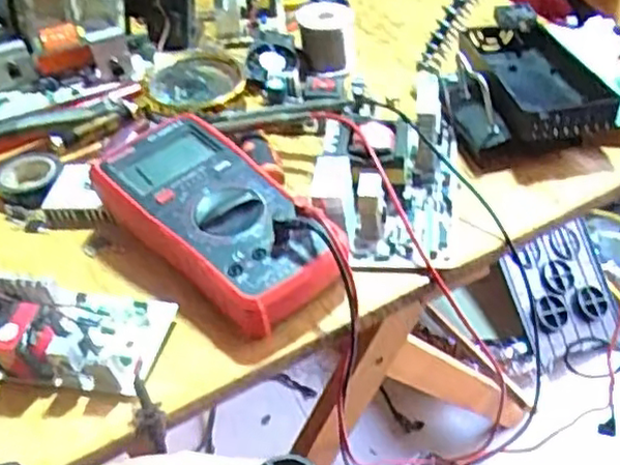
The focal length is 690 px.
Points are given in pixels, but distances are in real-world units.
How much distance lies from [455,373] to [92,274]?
44.7cm

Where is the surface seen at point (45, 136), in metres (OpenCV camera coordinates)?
(-0.203, -0.074, 0.586)

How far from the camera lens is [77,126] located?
0.593 meters

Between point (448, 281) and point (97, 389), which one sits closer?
point (97, 389)

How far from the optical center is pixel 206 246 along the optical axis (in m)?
0.454

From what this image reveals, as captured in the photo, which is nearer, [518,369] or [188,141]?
[188,141]

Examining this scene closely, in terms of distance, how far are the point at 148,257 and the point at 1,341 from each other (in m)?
0.110

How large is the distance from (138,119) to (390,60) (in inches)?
10.40

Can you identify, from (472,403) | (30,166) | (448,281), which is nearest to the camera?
(448,281)

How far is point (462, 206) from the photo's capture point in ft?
1.697

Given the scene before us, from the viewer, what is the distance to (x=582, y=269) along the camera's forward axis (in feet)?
3.515

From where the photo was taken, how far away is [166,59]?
67.9cm

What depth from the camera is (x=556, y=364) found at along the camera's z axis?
0.994 meters

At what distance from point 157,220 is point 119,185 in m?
0.036

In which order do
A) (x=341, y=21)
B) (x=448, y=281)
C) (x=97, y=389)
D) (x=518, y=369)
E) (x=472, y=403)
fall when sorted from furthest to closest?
(x=518, y=369) → (x=472, y=403) → (x=341, y=21) → (x=448, y=281) → (x=97, y=389)

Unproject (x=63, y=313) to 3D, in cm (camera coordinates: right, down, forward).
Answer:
(-14.5, 4.9, 44.0)

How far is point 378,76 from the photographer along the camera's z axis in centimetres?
74.4

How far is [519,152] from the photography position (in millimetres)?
546

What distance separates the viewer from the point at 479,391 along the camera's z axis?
0.834 metres

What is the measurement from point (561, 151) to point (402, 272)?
0.186 meters

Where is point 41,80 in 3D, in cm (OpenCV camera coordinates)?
(-22.6, -12.9, 64.7)

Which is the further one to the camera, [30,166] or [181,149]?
[30,166]

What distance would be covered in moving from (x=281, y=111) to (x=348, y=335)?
20.1 centimetres
